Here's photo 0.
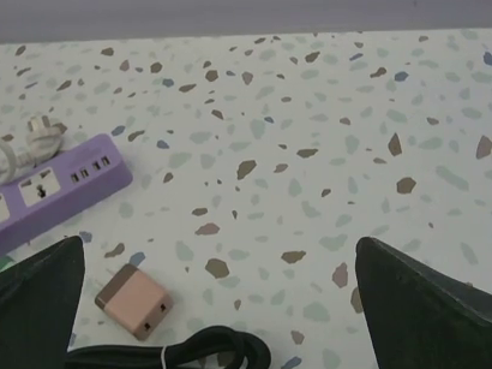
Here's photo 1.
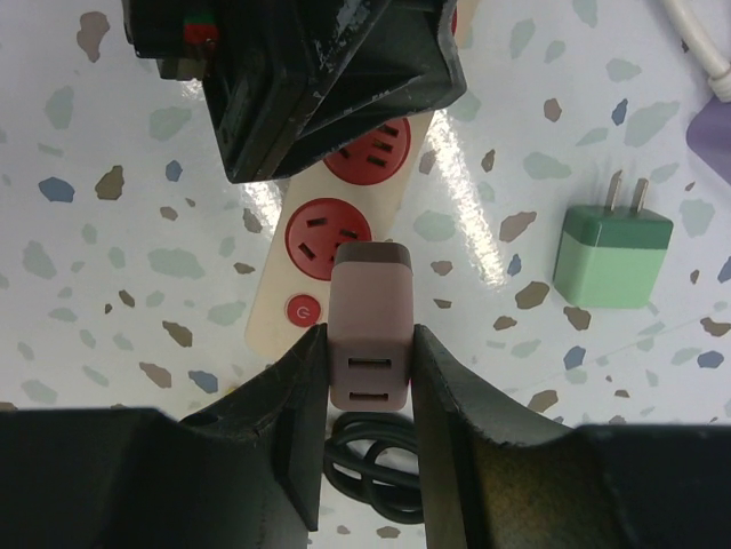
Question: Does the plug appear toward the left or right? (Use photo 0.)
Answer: left

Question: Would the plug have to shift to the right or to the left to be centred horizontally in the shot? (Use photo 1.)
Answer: left

